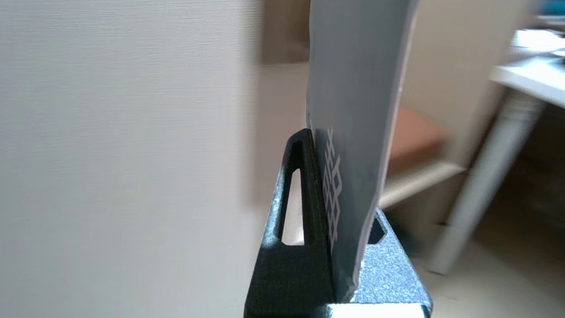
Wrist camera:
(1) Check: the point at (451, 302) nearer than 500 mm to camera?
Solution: no
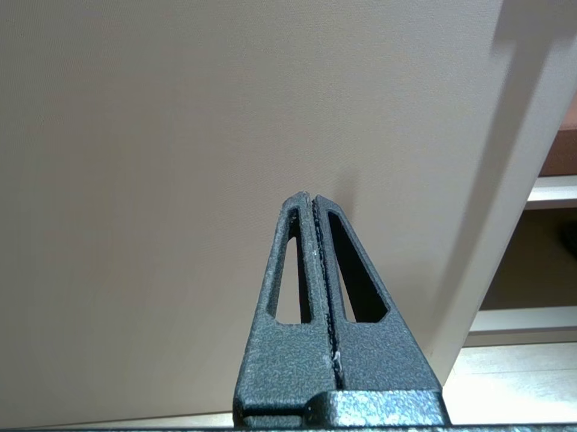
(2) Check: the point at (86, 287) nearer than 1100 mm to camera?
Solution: yes
